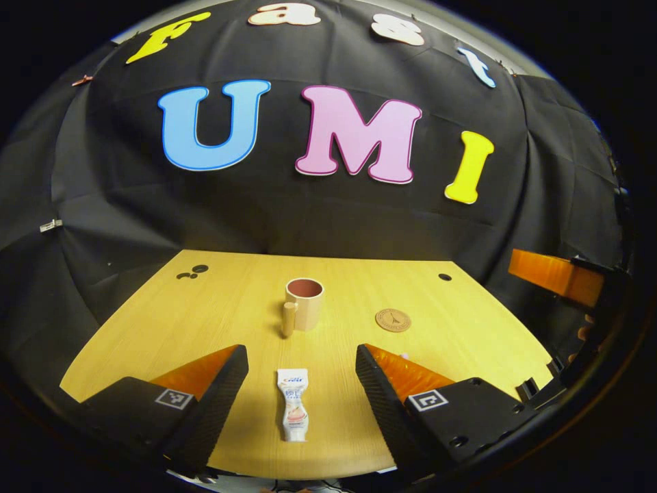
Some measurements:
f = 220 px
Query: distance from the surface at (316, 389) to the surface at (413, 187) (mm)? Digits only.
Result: 661
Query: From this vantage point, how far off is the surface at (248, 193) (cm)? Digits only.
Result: 59
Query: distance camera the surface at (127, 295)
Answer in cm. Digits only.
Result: 50
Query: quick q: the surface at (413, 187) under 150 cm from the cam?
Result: yes
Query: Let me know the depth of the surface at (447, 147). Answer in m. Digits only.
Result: 0.57
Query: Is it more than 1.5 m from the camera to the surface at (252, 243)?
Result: no
